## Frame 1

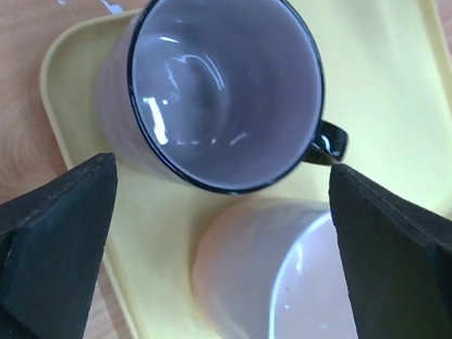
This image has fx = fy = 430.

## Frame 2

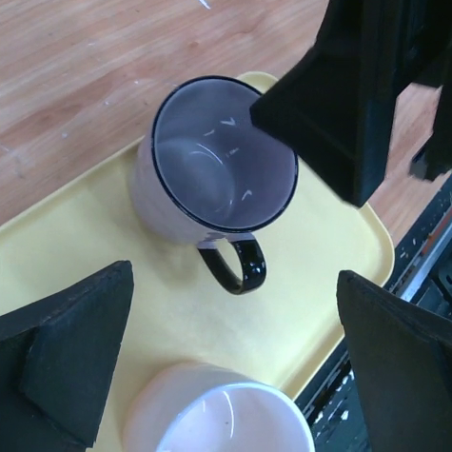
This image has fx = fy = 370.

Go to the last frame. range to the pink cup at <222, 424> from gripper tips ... 6.2 in
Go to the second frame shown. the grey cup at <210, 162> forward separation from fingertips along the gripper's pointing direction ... 5.2 in
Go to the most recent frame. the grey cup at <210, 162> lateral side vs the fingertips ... left
